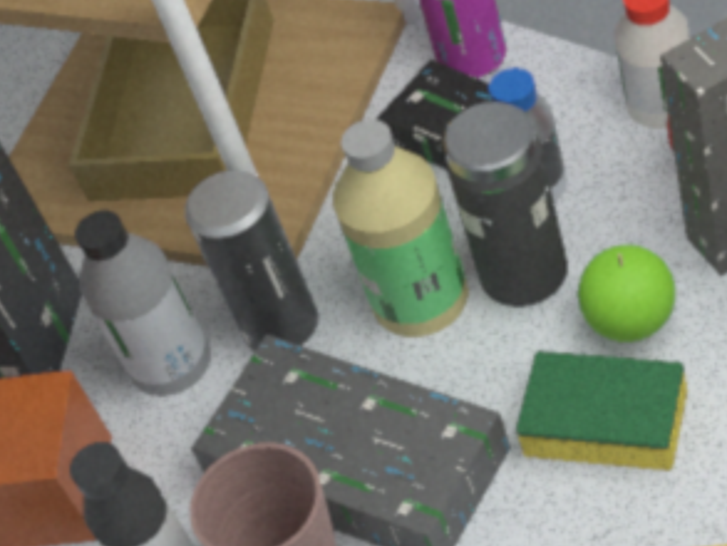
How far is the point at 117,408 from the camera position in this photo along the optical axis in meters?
1.218

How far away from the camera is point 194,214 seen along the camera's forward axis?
1124 millimetres

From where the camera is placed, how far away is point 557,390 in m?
1.106

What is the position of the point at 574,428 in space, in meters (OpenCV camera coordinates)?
(0.126, 0.093, 1.086)

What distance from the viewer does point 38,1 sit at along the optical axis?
111.4cm

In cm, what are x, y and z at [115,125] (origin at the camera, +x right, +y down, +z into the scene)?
(-18.2, -10.9, 136.2)

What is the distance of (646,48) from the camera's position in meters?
1.204

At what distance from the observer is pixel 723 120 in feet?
3.491

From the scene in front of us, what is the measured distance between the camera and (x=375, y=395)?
3.681ft

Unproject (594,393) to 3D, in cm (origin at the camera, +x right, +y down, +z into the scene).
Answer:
(14.0, 7.3, 109.8)

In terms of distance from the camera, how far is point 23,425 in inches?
44.34

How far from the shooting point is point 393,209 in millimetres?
1108
